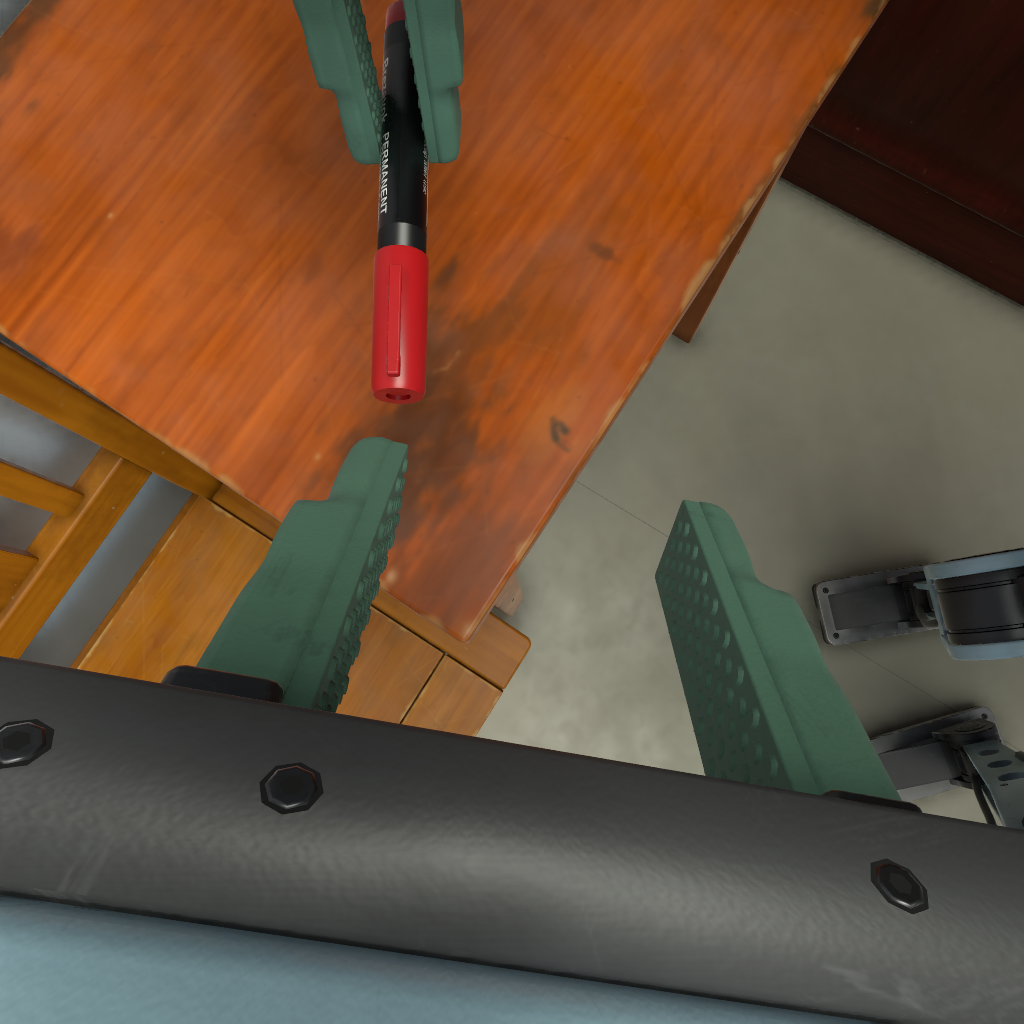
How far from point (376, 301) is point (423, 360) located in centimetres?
2.4

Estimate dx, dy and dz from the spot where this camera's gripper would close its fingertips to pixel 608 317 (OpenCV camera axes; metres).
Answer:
(0.040, -0.092, 0.192)

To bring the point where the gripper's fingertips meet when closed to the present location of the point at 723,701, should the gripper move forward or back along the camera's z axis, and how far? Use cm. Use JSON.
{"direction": "back", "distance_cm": 4.4}

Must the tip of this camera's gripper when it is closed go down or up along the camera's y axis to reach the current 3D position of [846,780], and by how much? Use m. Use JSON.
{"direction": "down", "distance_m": 0.032}

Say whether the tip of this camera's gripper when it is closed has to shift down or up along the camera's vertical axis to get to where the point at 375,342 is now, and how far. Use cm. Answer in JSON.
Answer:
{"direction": "up", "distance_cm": 5.3}

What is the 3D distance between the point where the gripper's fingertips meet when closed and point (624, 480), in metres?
0.988

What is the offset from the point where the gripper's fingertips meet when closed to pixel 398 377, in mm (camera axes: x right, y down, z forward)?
(-40, -41, 72)

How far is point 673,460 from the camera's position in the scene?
112.8cm

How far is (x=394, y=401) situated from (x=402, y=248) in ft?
0.158

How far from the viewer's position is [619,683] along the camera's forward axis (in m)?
1.076

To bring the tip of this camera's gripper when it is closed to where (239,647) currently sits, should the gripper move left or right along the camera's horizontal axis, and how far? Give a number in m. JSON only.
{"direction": "left", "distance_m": 0.037}

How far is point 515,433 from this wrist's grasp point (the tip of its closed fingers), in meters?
0.187

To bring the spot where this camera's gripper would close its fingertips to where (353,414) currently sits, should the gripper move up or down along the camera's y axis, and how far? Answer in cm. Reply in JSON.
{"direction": "up", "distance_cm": 4.5}

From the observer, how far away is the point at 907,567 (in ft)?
3.500

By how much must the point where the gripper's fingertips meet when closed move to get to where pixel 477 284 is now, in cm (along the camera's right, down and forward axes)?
(-2.2, -10.9, 19.7)

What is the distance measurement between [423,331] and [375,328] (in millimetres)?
15

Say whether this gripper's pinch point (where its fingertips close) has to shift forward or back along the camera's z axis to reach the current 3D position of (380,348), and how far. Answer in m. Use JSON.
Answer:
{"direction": "forward", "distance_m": 0.075}

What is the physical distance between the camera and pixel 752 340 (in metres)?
1.156

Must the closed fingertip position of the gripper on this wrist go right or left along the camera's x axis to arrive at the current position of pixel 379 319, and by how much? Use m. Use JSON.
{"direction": "left", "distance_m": 0.047}

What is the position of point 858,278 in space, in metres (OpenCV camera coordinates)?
(0.553, -0.372, 1.167)
